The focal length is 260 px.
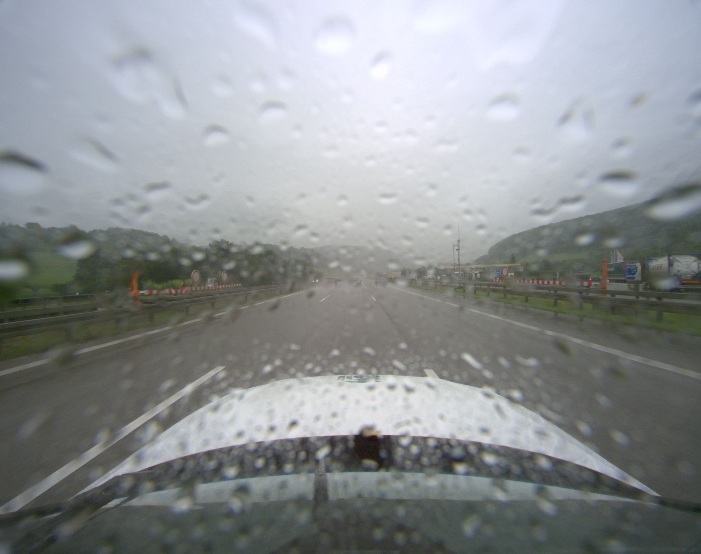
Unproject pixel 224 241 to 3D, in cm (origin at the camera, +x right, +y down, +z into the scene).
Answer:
(-3056, -776, 6140)

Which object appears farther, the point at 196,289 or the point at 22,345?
the point at 196,289

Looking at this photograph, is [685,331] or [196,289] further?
[196,289]

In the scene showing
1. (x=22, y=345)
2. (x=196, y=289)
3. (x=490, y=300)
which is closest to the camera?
(x=22, y=345)

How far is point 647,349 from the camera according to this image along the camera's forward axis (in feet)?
17.1

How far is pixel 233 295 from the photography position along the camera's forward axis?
1494cm

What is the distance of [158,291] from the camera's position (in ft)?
37.6

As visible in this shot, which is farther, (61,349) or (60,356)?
(61,349)

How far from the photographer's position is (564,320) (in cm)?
1254

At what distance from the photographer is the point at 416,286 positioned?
36141 millimetres

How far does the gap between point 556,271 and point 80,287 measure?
294 ft

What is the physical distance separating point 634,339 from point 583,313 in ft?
13.3

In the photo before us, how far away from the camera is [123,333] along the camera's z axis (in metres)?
7.74

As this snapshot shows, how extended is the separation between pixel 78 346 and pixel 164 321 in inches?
131

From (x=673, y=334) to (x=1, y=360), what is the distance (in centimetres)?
1530

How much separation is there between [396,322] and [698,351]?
248 inches

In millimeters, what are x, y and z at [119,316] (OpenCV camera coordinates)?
(-6917, 1173, 7685)

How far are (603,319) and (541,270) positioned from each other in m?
5.76

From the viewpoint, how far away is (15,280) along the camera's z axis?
45.1 metres

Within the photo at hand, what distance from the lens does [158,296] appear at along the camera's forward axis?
11.6m

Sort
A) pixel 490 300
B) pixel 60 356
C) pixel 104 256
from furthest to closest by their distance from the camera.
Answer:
pixel 104 256 > pixel 490 300 > pixel 60 356

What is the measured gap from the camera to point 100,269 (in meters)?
63.6

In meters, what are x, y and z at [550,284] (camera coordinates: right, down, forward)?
(10.10, 0.49, 13.58)
